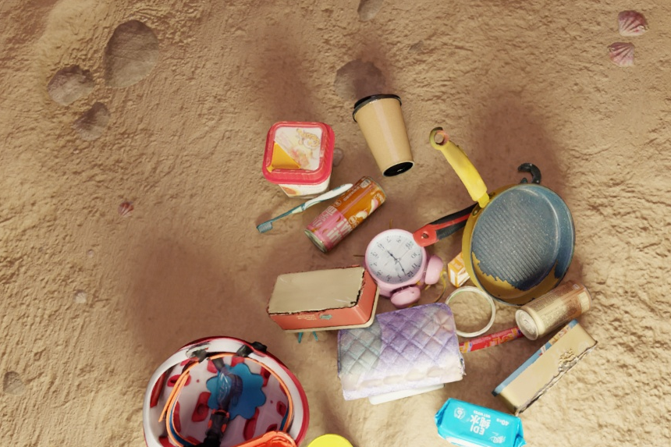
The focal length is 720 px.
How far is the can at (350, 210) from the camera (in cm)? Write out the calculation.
Edges: (312, 242), (378, 184)
Physical span across the view ≈ 15.2 cm
Apparent span = sqrt((378 - 312)^2 + (242 - 184)^2) = 88 px
Distance from the camera = focal length * physical span / apparent span = 720 * 15.2 / 88 = 124.4 cm
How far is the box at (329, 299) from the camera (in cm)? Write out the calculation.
Edges: (267, 307), (379, 296)
Physical span across the view ≈ 18.0 cm
Apparent span = sqrt((379 - 267)^2 + (307 - 296)^2) = 113 px
Distance from the camera = focal length * physical span / apparent span = 720 * 18.0 / 113 = 114.7 cm
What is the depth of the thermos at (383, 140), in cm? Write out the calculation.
Edges: (374, 95), (391, 176)
Physical span across the view ≈ 14.8 cm
Apparent span = sqrt((391 - 374)^2 + (176 - 95)^2) = 83 px
Distance from the camera = focal length * physical span / apparent span = 720 * 14.8 / 83 = 128.4 cm
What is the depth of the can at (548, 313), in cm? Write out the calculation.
Edges: (518, 328), (587, 290)
Physical span across the view ≈ 12.7 cm
Apparent span = sqrt((587 - 518)^2 + (328 - 290)^2) = 79 px
Distance from the camera = focal length * physical span / apparent span = 720 * 12.7 / 79 = 115.7 cm
